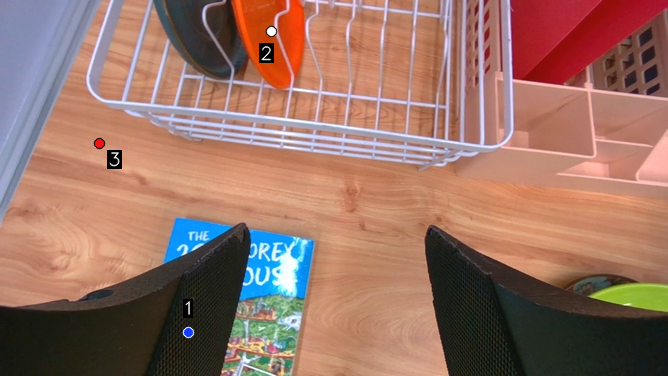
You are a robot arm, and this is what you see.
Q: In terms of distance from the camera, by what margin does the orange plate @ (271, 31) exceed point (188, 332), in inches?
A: About 7.8 inches
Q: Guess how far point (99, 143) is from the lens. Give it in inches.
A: About 13.5 inches
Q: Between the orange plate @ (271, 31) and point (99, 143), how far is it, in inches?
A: About 8.4 inches
